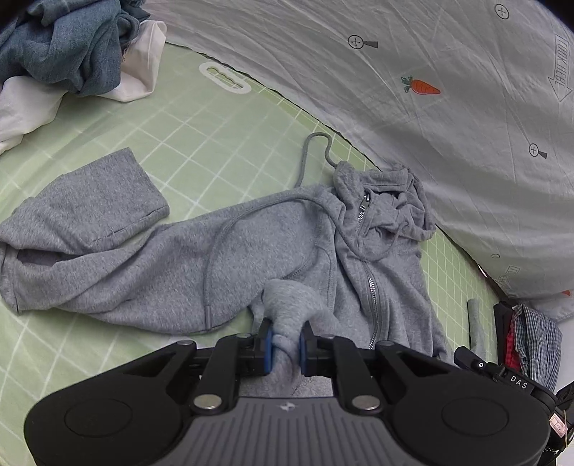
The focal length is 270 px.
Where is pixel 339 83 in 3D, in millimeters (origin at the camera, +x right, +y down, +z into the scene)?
(99, -330, 413)

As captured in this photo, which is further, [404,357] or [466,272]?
[466,272]

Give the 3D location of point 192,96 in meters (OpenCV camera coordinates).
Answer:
(-0.132, -0.230, 0.306)

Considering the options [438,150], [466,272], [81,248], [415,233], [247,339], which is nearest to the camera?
[247,339]

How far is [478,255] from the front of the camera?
0.56m

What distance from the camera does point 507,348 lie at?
1.748ft

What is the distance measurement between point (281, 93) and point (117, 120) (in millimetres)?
298

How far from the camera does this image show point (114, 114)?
233mm

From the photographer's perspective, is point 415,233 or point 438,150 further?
point 438,150

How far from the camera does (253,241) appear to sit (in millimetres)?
250

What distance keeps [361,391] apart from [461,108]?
540 millimetres

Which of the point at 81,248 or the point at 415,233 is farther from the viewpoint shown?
the point at 415,233

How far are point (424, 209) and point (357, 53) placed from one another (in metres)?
0.32

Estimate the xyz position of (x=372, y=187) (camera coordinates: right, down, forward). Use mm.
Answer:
(139, -118, 407)

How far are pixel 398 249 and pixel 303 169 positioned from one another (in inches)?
7.31

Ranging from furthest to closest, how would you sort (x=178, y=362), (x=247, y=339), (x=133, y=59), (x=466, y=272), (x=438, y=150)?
(x=466, y=272) > (x=438, y=150) > (x=133, y=59) > (x=247, y=339) > (x=178, y=362)

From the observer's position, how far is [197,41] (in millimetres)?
350

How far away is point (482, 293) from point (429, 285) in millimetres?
351

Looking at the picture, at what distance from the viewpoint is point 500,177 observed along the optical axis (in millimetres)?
411

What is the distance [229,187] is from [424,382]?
26.8cm

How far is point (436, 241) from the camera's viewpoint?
0.52m

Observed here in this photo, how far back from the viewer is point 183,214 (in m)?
0.24

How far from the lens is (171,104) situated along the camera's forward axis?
28.2 centimetres
